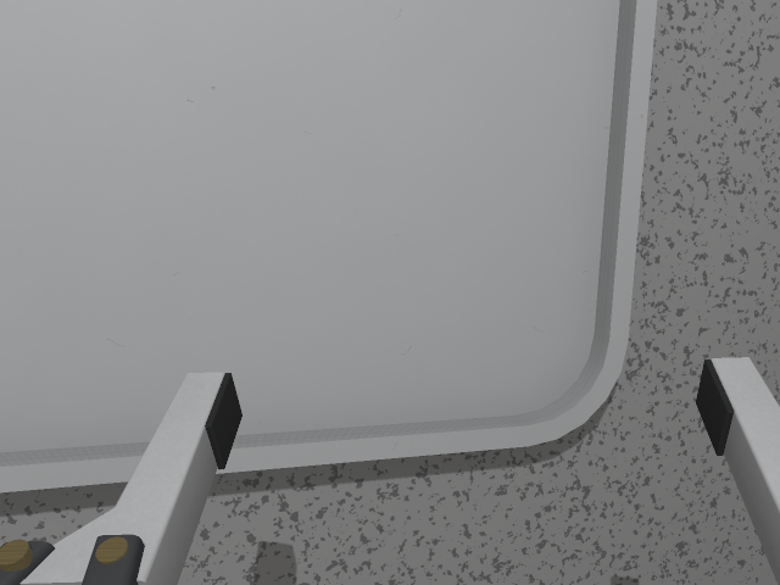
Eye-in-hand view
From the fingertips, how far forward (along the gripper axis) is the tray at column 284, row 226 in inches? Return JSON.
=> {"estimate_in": 3.4}
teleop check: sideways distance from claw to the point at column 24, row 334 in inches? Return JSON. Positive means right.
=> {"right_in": -4.9}
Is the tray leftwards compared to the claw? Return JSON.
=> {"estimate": true}
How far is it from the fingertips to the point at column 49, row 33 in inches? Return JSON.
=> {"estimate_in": 6.0}
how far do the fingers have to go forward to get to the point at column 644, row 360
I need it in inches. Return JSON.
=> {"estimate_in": 4.0}
